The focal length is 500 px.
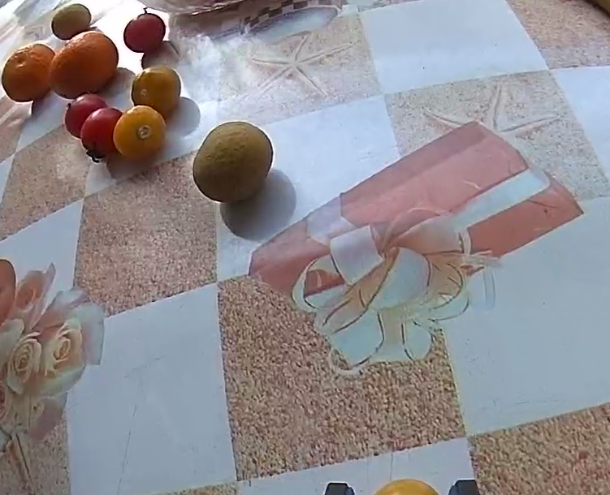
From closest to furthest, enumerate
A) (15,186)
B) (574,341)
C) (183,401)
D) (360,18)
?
1. (574,341)
2. (183,401)
3. (360,18)
4. (15,186)

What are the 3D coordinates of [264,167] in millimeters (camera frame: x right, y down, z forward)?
(-14, -27, 166)

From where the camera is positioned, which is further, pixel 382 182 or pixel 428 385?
pixel 382 182

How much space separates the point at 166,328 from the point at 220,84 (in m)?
0.113

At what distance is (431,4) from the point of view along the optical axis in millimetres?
208

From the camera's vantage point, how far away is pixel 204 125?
205mm

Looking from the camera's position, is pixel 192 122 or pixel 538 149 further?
pixel 192 122

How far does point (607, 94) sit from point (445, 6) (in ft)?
0.276

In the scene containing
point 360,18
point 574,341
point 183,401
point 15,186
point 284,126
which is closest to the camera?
point 574,341

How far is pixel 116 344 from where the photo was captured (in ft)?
0.540

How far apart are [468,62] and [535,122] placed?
4.1cm

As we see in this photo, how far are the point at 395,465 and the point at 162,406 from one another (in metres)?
0.076

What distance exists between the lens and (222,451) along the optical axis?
135 mm

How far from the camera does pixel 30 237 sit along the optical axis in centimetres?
21.1

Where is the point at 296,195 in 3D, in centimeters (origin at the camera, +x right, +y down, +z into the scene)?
(-0.3, -1.8, 17.1)

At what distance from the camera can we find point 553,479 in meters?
0.105

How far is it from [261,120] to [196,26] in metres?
0.101

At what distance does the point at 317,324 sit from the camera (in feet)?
0.477

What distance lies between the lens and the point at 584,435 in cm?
10.8

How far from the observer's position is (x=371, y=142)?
17.4 centimetres

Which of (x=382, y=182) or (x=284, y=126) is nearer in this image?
(x=382, y=182)

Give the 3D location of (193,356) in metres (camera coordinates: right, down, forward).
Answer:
(-0.036, 0.033, 0.153)
